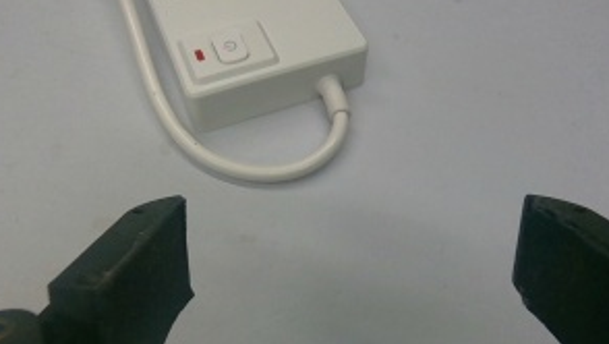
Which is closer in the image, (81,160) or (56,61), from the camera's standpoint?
(81,160)

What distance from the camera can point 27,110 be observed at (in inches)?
8.35

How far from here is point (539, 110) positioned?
0.743 feet

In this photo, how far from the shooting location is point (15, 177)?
0.634 ft

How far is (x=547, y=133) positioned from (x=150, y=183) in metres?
0.188

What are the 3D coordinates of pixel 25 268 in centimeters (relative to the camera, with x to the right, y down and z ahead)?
(-10.8, 3.7, 17.3)

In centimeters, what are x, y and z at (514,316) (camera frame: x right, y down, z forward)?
(8.2, 5.6, 17.0)

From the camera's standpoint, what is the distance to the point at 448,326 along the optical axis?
16.7 cm

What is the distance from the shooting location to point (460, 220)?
0.191 metres

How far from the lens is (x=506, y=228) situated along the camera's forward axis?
190 mm

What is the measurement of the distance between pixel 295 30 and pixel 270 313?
0.128 metres

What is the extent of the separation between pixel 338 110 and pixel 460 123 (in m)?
0.063

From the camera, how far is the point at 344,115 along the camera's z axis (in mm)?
205

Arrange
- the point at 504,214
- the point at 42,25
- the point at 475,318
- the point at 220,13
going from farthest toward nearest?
the point at 42,25
the point at 220,13
the point at 504,214
the point at 475,318

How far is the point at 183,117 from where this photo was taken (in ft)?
0.700

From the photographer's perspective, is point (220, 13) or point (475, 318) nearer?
point (475, 318)

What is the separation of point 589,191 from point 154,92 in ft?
0.670
